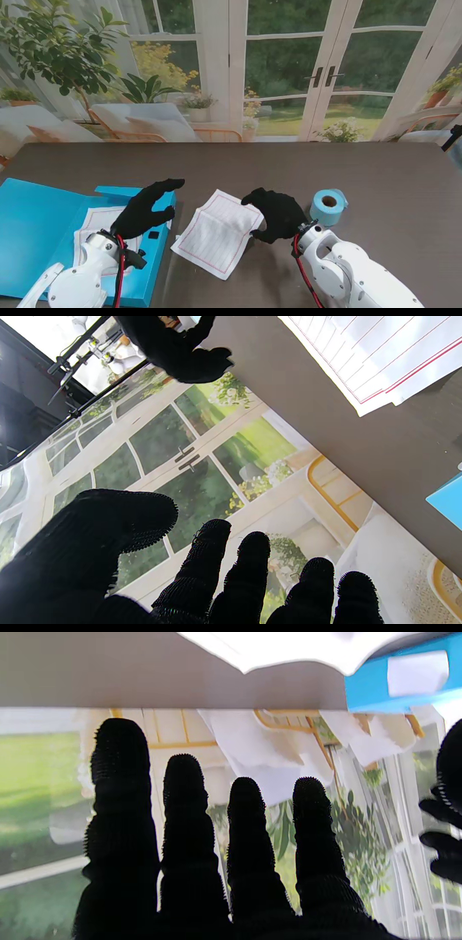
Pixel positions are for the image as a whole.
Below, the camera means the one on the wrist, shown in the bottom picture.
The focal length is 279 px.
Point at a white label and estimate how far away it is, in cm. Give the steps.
Pixel: (418, 672)
Edges: (416, 654), (420, 694)
Size in pixels = sqrt((420 - 416)**2 + (694 - 654)**2) = 40 px
Real size ~ 4.4 cm
Distance = focal length * real size / size in pixels = 279 * 4.4 / 40 = 30.7 cm
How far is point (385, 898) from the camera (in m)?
0.744
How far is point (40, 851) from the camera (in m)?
0.350
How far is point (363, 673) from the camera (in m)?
0.341
